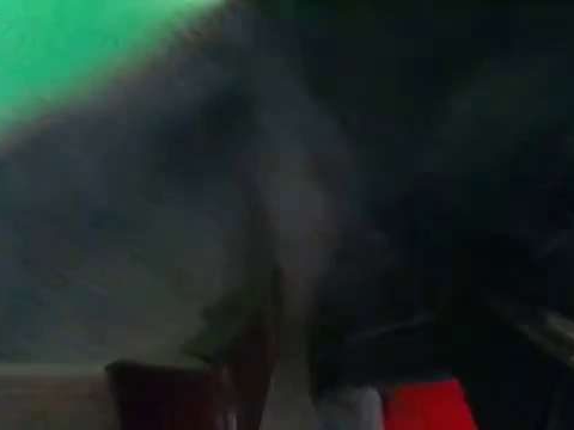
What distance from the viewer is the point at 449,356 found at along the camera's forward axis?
0.306 feet

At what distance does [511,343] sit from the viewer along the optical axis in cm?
6.6

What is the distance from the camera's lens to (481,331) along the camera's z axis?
7.6cm

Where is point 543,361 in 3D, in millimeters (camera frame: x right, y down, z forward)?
(40, 23, 57)

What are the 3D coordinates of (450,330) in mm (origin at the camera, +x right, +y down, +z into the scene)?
(39, 28, 90)

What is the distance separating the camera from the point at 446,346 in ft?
0.311

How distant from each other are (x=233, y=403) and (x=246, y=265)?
0.151 feet

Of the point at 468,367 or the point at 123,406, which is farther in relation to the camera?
the point at 468,367

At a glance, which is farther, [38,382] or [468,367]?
[468,367]

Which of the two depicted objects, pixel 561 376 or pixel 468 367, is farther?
pixel 468 367

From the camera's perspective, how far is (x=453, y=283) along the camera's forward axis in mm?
91

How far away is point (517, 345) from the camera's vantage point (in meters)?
0.064

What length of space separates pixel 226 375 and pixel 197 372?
0.011m

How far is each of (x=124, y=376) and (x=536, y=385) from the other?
0.203ft

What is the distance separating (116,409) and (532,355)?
0.199 feet

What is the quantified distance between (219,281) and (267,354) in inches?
1.13

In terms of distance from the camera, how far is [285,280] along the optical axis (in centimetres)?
10.7

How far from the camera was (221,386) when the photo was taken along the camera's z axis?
0.061 meters

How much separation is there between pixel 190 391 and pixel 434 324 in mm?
68

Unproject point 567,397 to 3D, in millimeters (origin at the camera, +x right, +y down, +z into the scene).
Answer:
(41, 27, 53)

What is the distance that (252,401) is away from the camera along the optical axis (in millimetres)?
79
